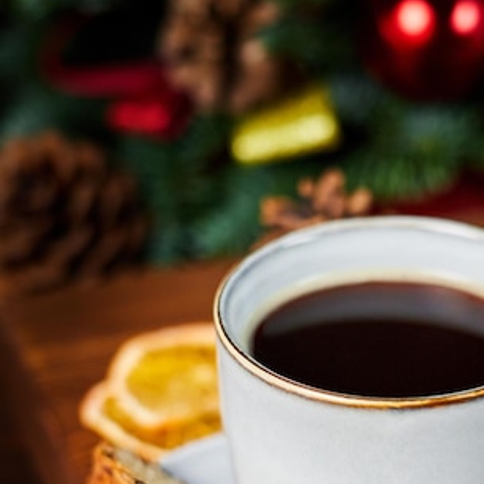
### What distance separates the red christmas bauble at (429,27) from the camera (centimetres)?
63.8

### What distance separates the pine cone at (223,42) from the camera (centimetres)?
66.6

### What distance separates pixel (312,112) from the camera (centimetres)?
67.0

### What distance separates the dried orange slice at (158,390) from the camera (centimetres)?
54.4

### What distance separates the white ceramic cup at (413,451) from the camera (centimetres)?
41.9

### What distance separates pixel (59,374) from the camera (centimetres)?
57.3

